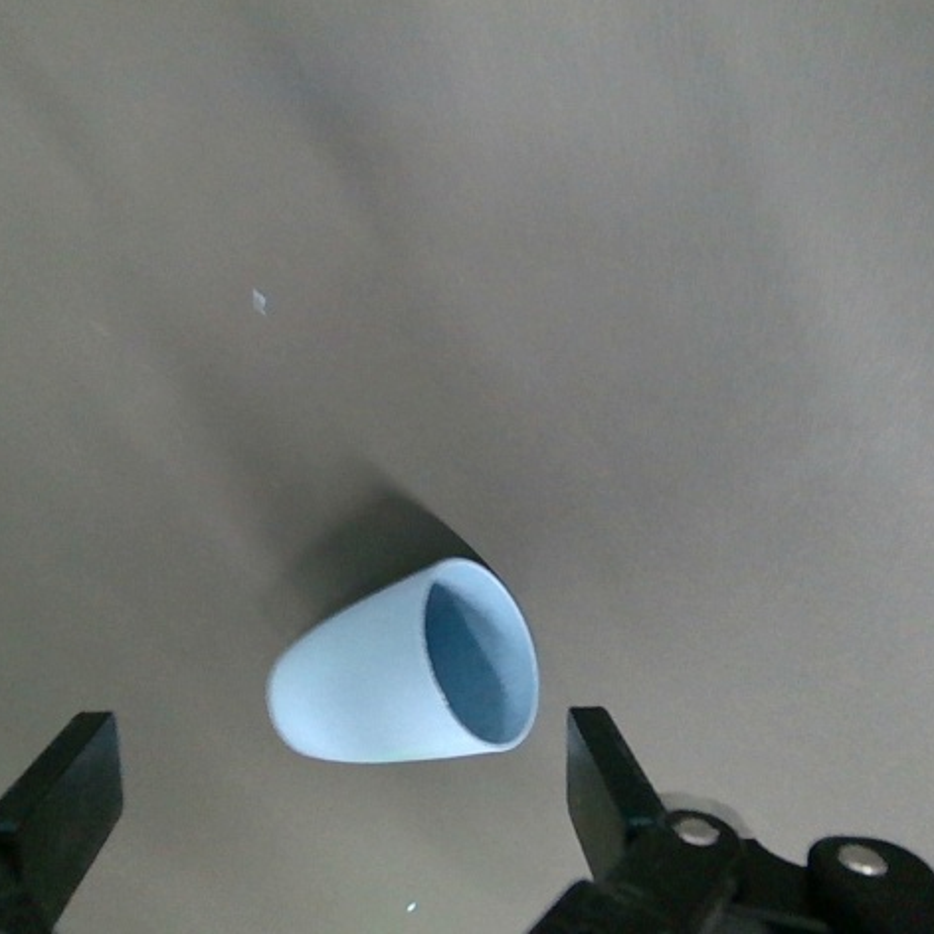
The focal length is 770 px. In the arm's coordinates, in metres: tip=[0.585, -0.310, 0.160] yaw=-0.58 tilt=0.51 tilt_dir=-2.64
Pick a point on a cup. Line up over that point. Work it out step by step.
Cup: at (398, 667)
Spot straight below the gripper: (469, 427)
Gap right in the image ~ -0.015 m
Gap up in the image ~ -0.076 m
Image right, in the arm's axes = (cos(yaw), sin(yaw)) = (cos(-0.58), sin(-0.58)) = (0.836, -0.548)
Image up, in the arm's axes = (-sin(yaw), cos(yaw)) = (0.548, 0.836)
Move = gap right * image right + gap up * image up = -0.015 * (0.836, -0.548) + (-0.076) * (0.548, 0.836) = (-0.054, -0.055) m
Target = tip + move = (0.585, -0.310) + (-0.054, -0.055) = (0.531, -0.365) m
Distance to move = sqrt((-0.054)**2 + (-0.055)**2) = 0.077 m
Lined up before the move (within 0.02 m)? 0.077 >= 0.02, so no
